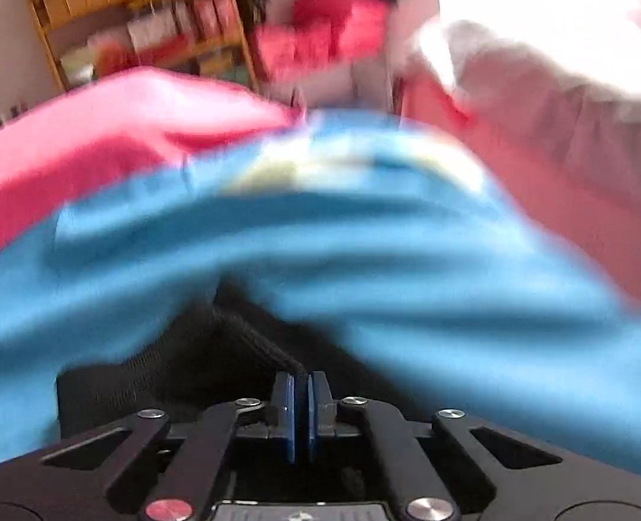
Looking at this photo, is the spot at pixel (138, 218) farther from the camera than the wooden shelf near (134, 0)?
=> no
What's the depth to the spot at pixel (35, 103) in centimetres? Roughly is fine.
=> 138 cm
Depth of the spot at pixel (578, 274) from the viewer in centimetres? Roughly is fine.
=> 25 cm
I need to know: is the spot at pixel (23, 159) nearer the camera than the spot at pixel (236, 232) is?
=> no
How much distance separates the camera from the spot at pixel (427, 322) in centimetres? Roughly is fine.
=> 24 cm
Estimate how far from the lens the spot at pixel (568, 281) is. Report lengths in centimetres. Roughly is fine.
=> 25 cm
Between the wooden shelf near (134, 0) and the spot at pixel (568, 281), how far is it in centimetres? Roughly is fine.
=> 158 cm
